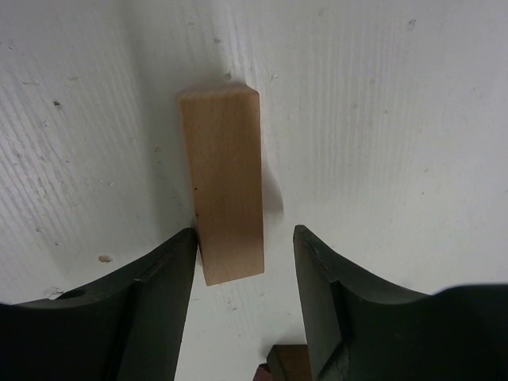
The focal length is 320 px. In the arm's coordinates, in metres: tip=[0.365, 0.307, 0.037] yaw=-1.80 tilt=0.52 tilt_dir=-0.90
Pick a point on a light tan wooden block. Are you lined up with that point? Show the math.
Light tan wooden block: at (219, 117)
Spot straight below the gripper: (244, 233)
Gap right in the picture ≈ -0.009 m
Gap up in the picture ≈ 0.057 m
Picture right, in the arm's axes = (cos(yaw), sin(yaw)) = (cos(-1.80), sin(-1.80)) = (-0.227, -0.974)
Picture up, in the arm's axes = (-sin(yaw), cos(yaw)) = (0.974, -0.227)
Move = gap right × picture right + gap up × picture up = -0.009 × (-0.227, -0.974) + 0.057 × (0.974, -0.227) = (0.058, -0.004) m
Target = tip + move = (0.365, 0.307) + (0.058, -0.004) = (0.423, 0.303) m
Length of the move = √(0.058² + (-0.004)²) = 0.058 m
Lined up (within 0.02 m)? 0.058 ≥ 0.02, so no
